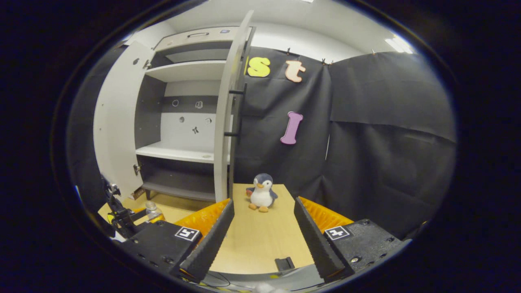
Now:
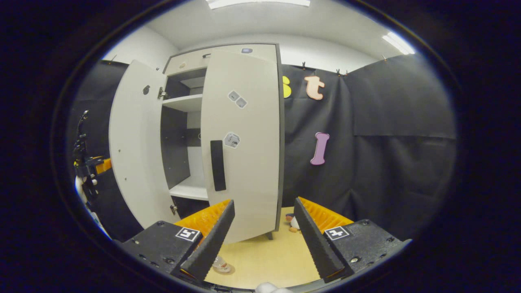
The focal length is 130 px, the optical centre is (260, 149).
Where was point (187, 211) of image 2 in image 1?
[150, 173]
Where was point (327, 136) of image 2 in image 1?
[300, 116]
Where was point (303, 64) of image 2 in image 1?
[288, 50]
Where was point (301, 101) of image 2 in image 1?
[279, 81]
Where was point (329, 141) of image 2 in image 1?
[303, 122]
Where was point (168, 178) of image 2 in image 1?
[137, 138]
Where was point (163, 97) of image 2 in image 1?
[147, 67]
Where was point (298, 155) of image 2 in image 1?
[268, 132]
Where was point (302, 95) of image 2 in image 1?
[280, 76]
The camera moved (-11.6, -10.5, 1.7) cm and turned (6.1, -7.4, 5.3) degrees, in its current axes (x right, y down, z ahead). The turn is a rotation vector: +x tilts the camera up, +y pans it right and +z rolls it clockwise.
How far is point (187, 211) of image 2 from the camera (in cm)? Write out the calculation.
In image 1: (150, 173)
Lens distortion: too large to triangulate
Estimated depth ≈ 55.4 cm
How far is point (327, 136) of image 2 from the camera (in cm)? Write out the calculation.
In image 1: (300, 116)
Lens distortion: too large to triangulate
Estimated depth ≈ 94.7 cm
